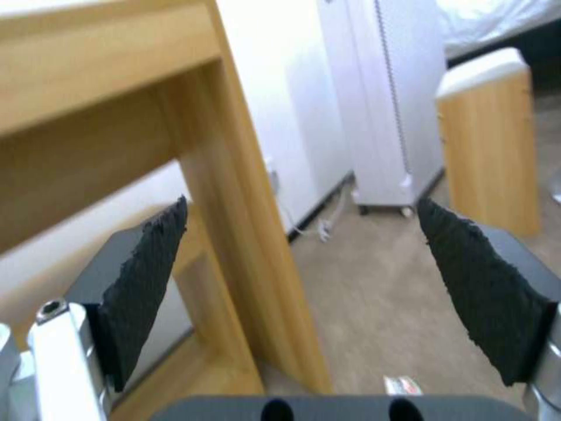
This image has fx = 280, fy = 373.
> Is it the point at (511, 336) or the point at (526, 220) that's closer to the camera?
point at (511, 336)
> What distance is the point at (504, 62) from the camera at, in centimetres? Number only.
86.6
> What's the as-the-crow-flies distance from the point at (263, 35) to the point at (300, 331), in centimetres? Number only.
119.8
